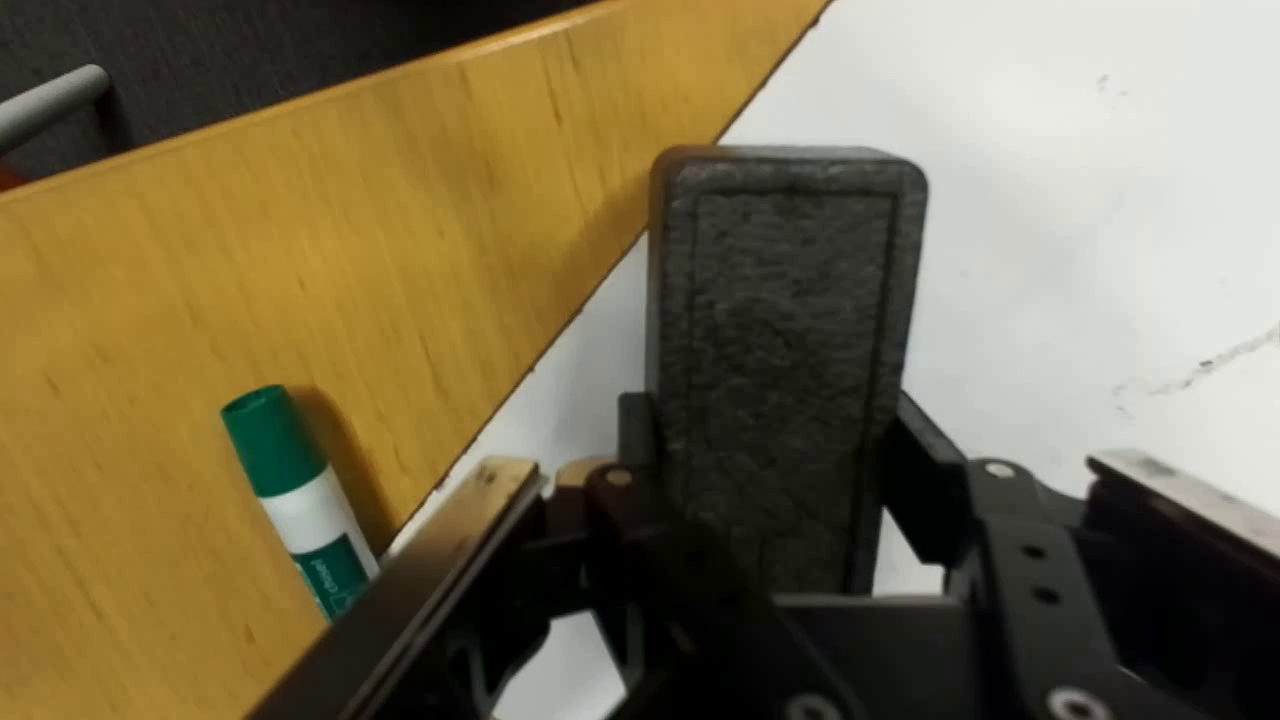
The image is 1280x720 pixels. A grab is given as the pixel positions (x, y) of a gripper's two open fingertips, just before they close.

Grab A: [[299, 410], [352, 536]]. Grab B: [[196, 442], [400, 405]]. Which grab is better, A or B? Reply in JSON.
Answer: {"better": "B", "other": "too_narrow"}

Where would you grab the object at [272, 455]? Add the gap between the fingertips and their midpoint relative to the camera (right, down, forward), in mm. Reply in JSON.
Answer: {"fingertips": [[267, 331], [381, 603]], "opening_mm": 84, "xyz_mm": [-83, 30, 195]}

